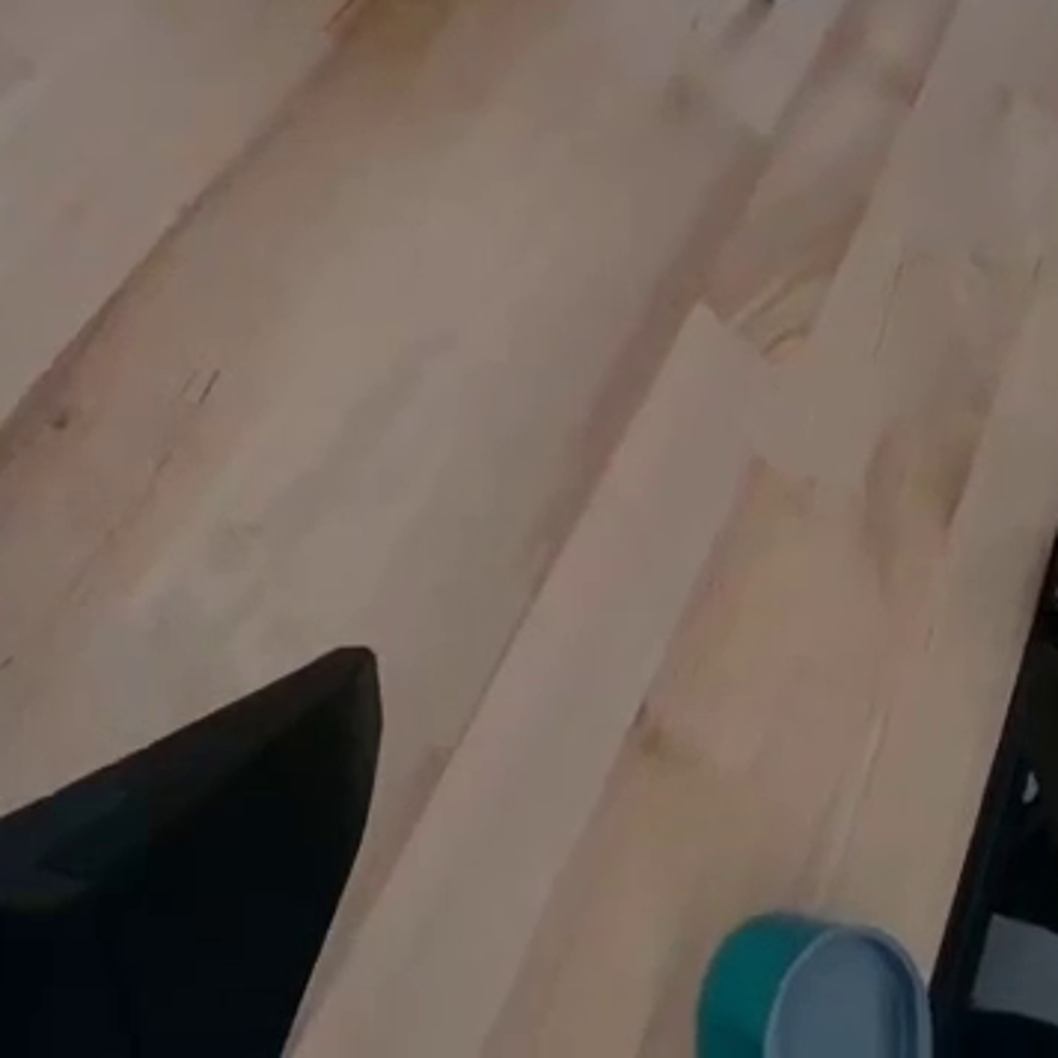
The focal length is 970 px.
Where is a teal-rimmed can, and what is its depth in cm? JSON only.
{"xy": [812, 982], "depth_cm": 28.3}
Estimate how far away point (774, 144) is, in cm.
37.1
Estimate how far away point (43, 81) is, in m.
0.242
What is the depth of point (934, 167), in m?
0.419
